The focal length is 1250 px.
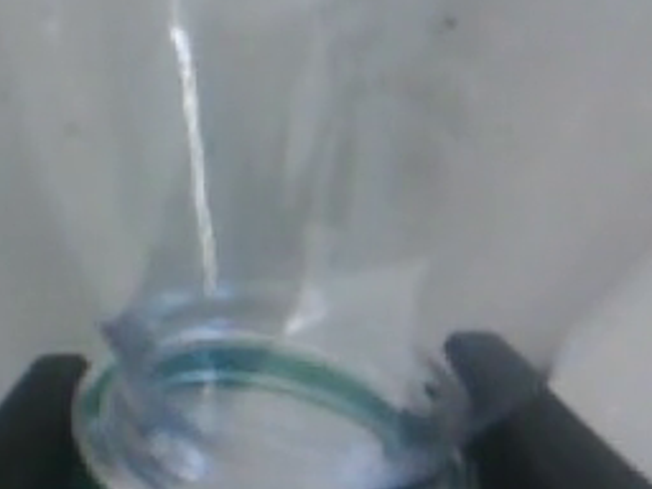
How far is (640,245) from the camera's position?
5.72 inches

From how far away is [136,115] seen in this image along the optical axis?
5.03 inches

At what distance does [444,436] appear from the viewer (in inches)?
4.57

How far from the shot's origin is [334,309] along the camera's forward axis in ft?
0.467

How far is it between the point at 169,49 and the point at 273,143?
0.015 meters

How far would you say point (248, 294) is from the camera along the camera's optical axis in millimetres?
139

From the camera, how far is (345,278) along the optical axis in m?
0.141

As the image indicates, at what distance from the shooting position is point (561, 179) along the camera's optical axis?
5.50 inches

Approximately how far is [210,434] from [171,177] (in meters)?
0.031

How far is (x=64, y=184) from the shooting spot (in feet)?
0.425

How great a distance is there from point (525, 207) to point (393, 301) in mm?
18

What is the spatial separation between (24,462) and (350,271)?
0.050m

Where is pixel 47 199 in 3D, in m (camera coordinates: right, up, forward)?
(-0.029, 0.005, 0.130)

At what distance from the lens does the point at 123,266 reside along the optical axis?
135mm

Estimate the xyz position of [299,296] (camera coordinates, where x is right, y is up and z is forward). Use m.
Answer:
(-0.003, -0.006, 0.141)

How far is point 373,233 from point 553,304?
0.078 feet

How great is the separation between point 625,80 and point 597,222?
17 millimetres

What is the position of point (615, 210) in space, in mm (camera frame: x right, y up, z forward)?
(32, 4, 143)
